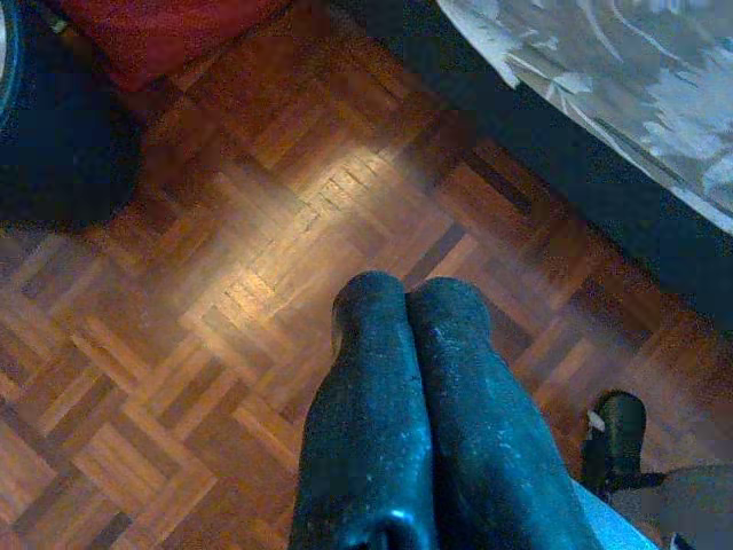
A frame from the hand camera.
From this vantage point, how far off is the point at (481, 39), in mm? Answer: 464
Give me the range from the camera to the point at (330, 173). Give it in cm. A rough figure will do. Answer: 68
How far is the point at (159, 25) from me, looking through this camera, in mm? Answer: 584
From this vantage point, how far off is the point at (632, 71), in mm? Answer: 378
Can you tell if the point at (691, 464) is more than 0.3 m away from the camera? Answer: Yes
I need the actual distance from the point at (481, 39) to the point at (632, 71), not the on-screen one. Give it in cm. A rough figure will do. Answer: 15
